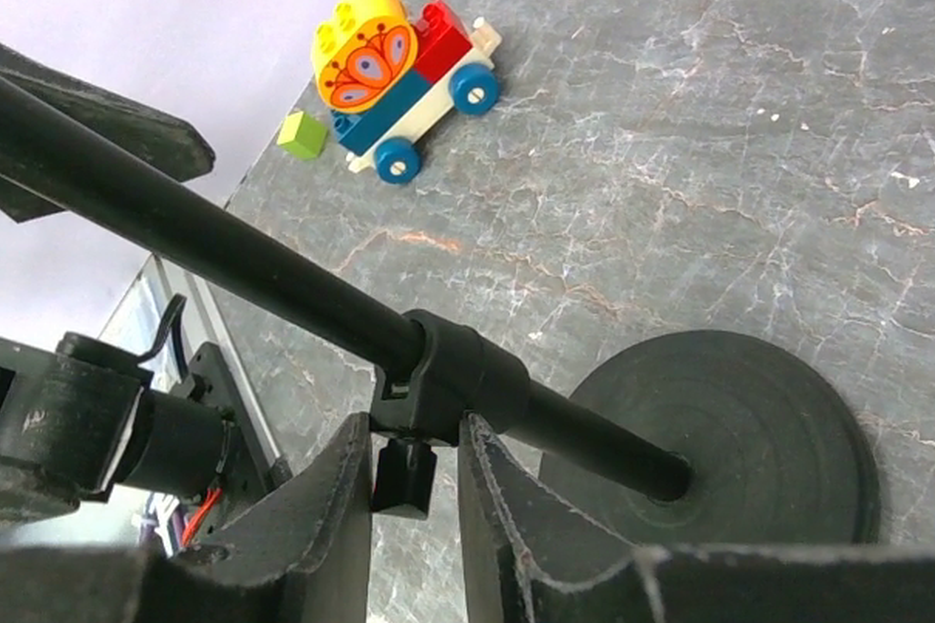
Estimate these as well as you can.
What about the toy train, within 66 centimetres of the jaw tips?
Answer: yes
State the distance between the gripper fingertips and the black joint @ (405, 461). Reply in plain English.
Answer: I'd put it at 1.4 centimetres.
